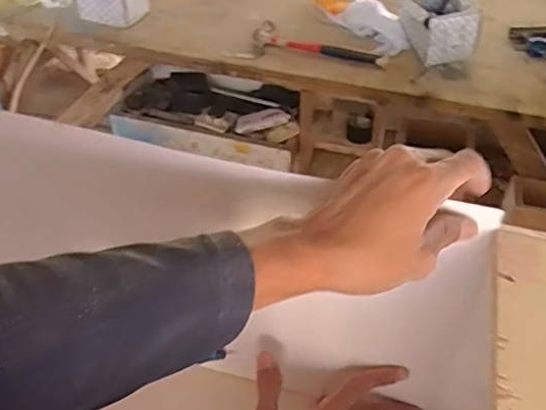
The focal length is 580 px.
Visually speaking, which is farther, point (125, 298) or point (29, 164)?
point (29, 164)

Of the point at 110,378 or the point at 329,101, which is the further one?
the point at 329,101

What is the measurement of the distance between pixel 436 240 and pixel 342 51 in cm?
98.1

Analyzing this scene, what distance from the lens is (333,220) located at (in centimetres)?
35.8

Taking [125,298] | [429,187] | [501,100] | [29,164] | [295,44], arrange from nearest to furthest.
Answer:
[125,298], [429,187], [29,164], [501,100], [295,44]

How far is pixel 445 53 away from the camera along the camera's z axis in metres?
1.252

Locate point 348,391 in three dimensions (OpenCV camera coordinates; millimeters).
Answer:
(71, 172, 533)

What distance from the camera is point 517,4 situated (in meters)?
1.450

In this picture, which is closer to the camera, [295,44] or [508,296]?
[508,296]

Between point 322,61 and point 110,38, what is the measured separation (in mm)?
490

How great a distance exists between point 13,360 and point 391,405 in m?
0.380

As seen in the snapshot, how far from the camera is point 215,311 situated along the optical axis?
12.74 inches

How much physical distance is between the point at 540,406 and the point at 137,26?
1302 mm

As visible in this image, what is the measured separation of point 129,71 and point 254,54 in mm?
360

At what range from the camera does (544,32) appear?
1.336m

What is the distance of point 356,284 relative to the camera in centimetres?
35.5

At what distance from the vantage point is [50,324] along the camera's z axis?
286 millimetres

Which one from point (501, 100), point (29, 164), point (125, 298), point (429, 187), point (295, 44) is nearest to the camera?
point (125, 298)

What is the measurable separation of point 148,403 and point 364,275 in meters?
0.330

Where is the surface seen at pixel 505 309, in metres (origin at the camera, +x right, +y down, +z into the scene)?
(0.143, 0.064, 0.348)

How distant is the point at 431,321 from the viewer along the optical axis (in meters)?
0.522

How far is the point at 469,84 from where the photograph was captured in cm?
119.9

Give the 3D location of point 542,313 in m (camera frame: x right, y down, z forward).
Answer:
(0.166, 0.067, 0.349)
